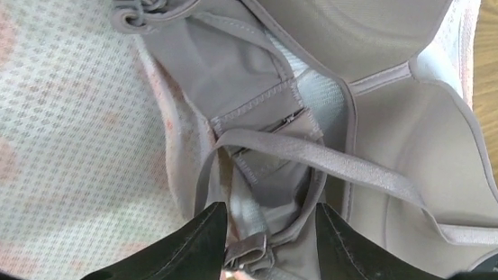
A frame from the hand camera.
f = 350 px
[request] Tell me how much farther the gripper must advance to line up with the bra at (x=382, y=30). [cm] Use a full sentence.
[reply] For the fingertips to be even with the bra at (x=382, y=30), the arm must advance 5.2 cm.
[request] Where is the bra at (x=382, y=30) left-right relative to the gripper fingers, and how far? [cm] Use a full sentence.
[reply] The lateral shift required before the jaws line up with the bra at (x=382, y=30) is 4.6 cm right.
